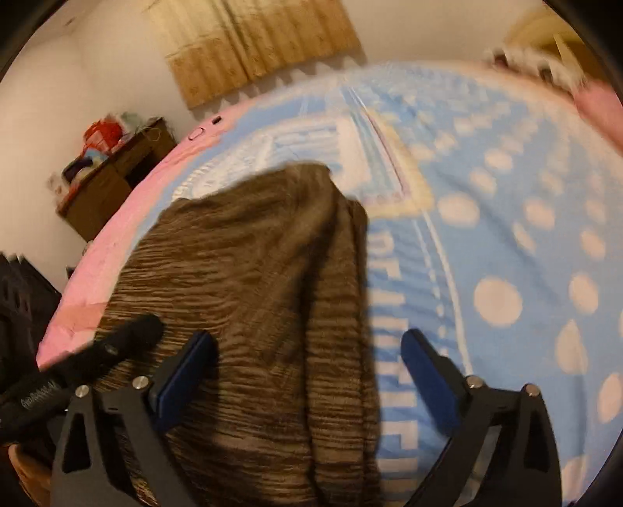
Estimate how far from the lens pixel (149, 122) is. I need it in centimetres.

That's 142.7 centimetres.

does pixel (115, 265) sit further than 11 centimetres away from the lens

yes

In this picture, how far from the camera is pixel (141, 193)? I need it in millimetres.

Pixel (141, 193) sits about 468 millimetres away.

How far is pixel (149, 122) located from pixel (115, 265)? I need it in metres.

Just about 1.991 metres.

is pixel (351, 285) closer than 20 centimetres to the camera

yes

